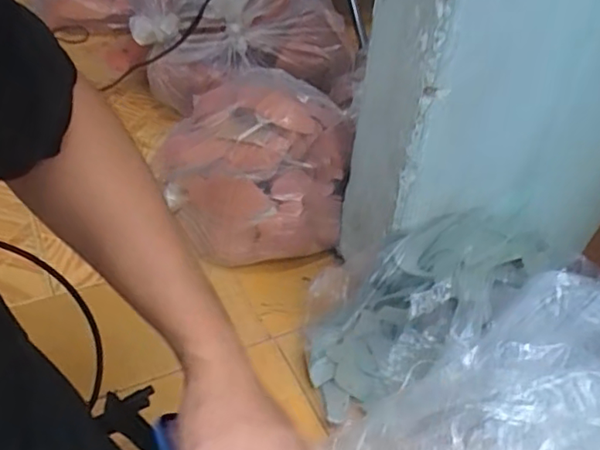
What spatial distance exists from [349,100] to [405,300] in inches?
15.97

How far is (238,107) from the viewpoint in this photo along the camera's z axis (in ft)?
2.40

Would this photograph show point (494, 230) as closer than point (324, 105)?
Yes

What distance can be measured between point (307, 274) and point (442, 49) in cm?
36.3

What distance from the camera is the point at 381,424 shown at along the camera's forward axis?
22.06 inches

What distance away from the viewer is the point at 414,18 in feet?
1.74

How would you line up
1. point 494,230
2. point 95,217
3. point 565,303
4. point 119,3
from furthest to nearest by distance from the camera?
1. point 119,3
2. point 494,230
3. point 565,303
4. point 95,217

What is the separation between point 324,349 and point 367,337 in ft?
0.20

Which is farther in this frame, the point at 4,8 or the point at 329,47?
the point at 329,47

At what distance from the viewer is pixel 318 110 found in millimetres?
753

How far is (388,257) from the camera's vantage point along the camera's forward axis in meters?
0.64

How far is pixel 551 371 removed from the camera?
0.50 meters

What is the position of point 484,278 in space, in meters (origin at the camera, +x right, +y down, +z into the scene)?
(0.201, 0.059, 0.640)

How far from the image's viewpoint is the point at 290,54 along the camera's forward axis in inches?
38.28

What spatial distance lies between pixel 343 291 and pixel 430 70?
26.0 centimetres

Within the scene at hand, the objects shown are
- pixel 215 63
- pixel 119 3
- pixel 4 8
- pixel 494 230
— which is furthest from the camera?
pixel 119 3

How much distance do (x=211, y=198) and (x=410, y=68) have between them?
0.30 metres

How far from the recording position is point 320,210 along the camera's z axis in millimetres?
725

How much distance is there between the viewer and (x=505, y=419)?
491mm

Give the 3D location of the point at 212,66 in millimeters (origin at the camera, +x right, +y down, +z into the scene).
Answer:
(-143, -257, 951)

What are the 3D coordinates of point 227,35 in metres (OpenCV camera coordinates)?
(-0.118, -0.310, 0.955)

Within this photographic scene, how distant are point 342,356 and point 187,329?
13.33 inches

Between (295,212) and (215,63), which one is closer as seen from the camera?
(295,212)
